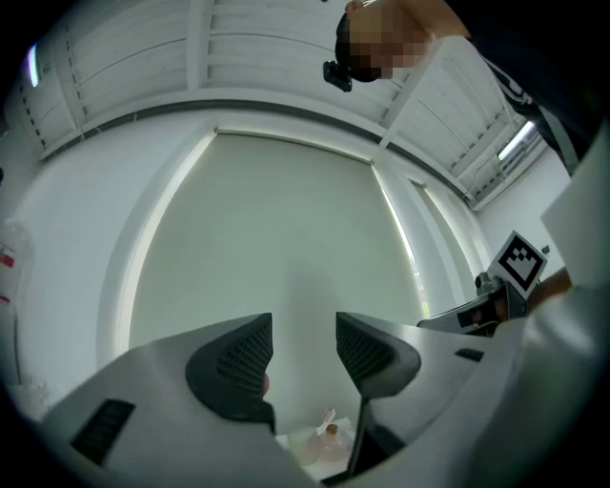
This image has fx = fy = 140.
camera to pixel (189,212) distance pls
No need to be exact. around 0.58 m
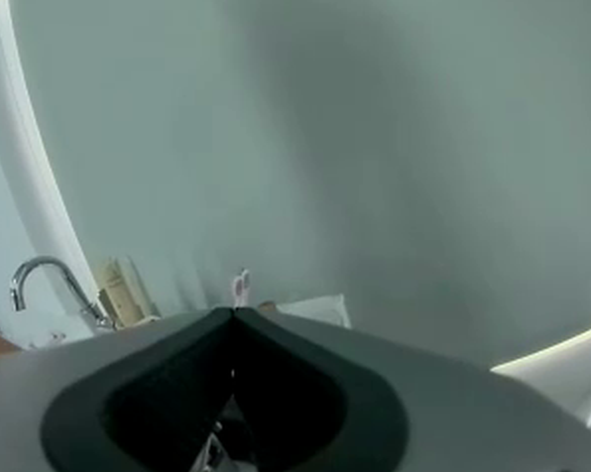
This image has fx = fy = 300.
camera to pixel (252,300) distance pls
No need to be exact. around 0.71 m
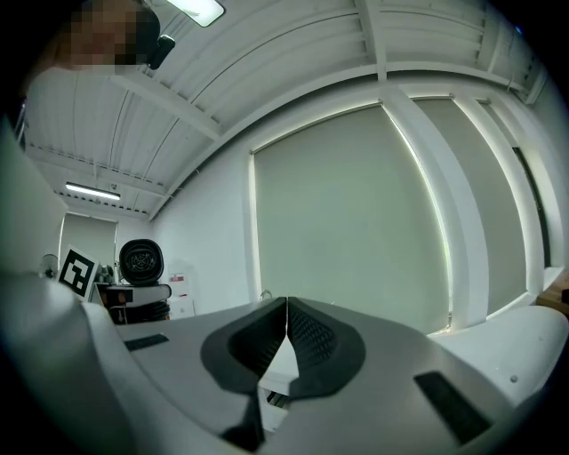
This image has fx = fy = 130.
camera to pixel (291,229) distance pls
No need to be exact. around 1.19 m
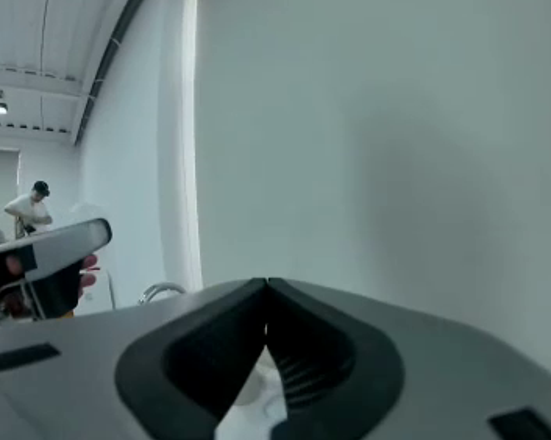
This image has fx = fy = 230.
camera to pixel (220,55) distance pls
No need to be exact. around 0.77 m
